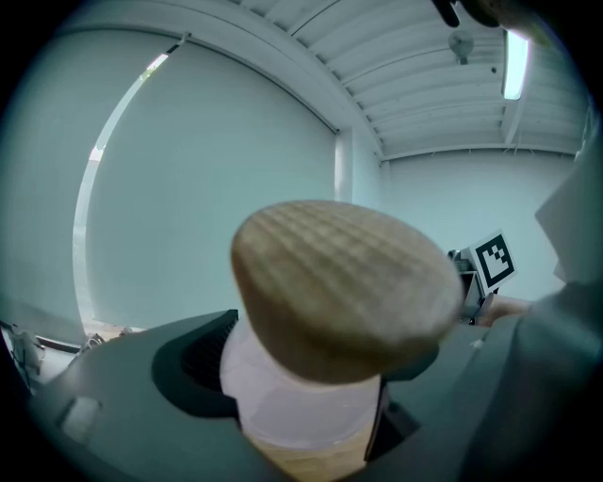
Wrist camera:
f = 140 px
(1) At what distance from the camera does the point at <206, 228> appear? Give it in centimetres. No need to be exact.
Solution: around 66 centimetres
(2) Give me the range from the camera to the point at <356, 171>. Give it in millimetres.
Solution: around 1331 millimetres
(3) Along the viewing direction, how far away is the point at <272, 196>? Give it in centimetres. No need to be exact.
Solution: around 92 centimetres
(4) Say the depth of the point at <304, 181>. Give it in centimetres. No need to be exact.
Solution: around 111 centimetres
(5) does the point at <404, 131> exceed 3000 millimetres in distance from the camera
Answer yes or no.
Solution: no
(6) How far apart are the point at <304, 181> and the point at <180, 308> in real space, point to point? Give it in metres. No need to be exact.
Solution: around 1.20 metres
